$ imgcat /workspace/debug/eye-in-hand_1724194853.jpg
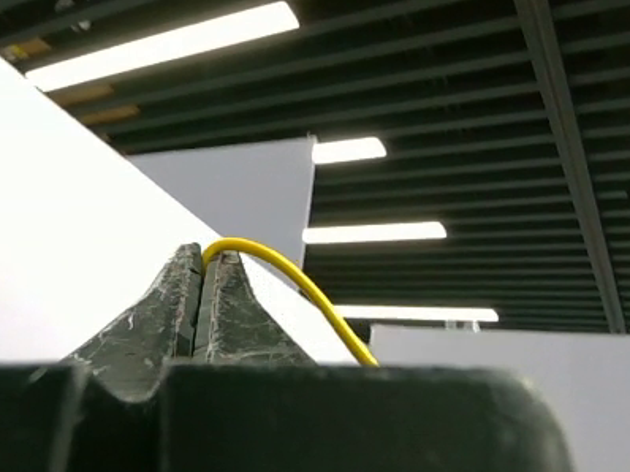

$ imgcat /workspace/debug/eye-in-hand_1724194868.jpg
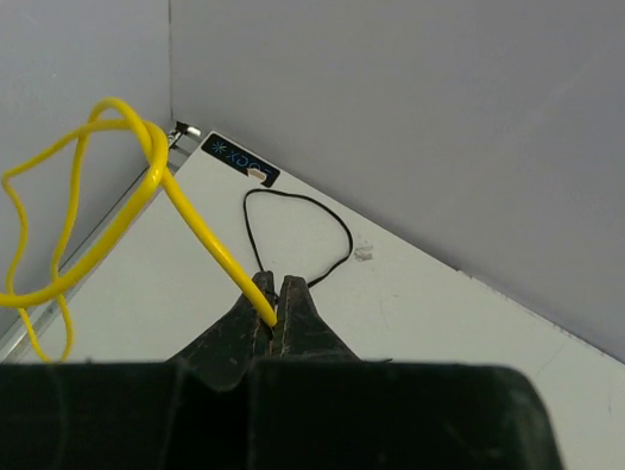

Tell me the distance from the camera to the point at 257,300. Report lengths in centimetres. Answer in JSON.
{"result_cm": 11.3}
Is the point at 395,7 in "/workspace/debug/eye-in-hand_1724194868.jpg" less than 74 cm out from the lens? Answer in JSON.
{"result": true}
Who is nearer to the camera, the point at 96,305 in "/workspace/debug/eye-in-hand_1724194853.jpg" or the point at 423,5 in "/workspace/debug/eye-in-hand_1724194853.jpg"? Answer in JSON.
{"result": "point at 96,305 in \"/workspace/debug/eye-in-hand_1724194853.jpg\""}
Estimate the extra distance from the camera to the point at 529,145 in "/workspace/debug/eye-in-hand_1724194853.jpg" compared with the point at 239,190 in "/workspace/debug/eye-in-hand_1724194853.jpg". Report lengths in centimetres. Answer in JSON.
{"result_cm": 163.8}
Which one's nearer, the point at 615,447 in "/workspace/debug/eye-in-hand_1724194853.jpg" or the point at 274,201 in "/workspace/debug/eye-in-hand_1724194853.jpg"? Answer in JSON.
{"result": "point at 615,447 in \"/workspace/debug/eye-in-hand_1724194853.jpg\""}
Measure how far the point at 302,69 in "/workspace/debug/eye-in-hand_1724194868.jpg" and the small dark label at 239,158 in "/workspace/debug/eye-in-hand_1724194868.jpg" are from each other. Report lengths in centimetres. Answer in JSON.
{"result_cm": 18.3}
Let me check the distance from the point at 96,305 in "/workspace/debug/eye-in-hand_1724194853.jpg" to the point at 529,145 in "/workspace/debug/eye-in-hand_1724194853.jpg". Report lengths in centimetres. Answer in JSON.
{"result_cm": 243.2}
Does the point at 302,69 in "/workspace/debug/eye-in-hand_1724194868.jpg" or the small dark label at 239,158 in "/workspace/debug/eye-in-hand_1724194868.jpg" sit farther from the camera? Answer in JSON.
{"result": "small dark label at 239,158 in \"/workspace/debug/eye-in-hand_1724194868.jpg\""}
